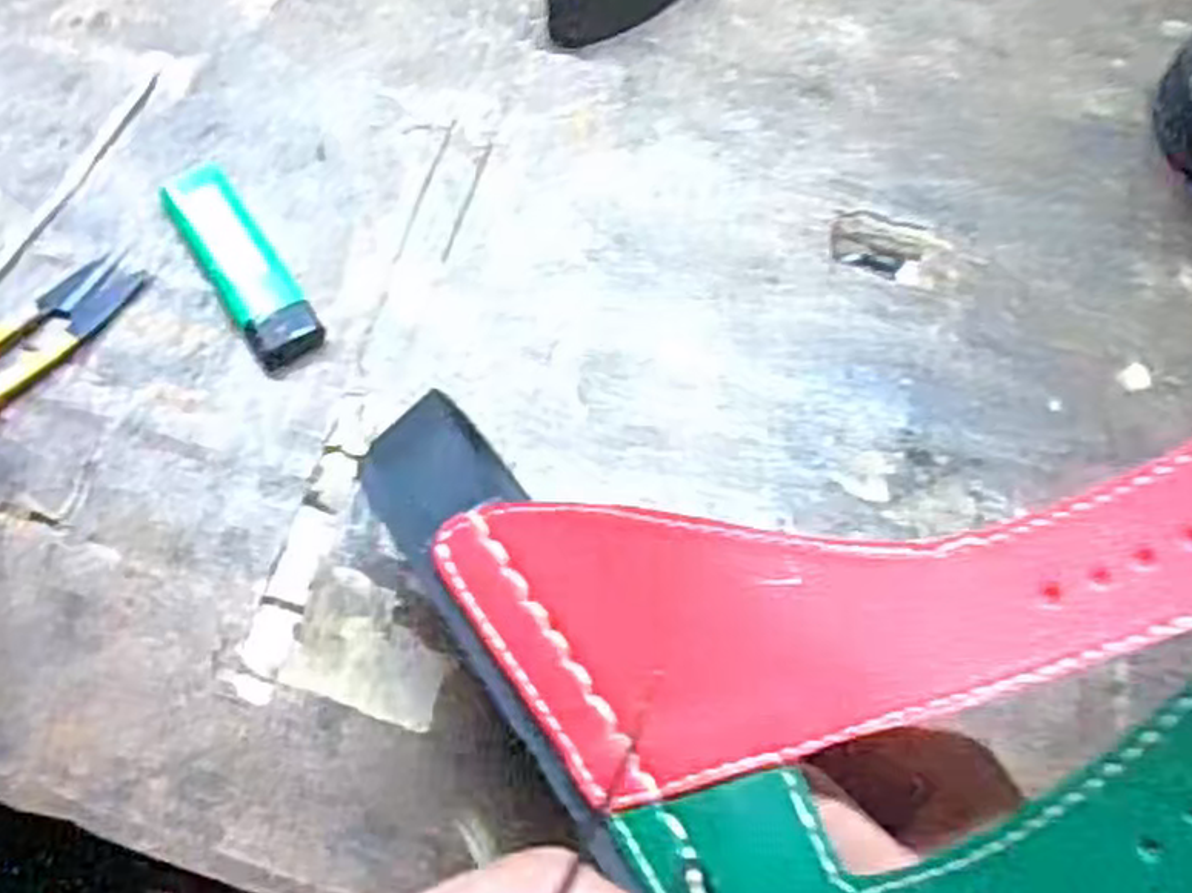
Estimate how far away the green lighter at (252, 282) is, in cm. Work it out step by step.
Edges: (182, 173), (299, 361)
Physical size ≈ 7.6 cm
Size in the image = √((299 - 182)² + (361 - 173)²) = 221 px
Focal length ≈ 1080 px
Depth = focal length × physical size / size in the image = 1080 × 7.6 / 221 = 37.1 cm
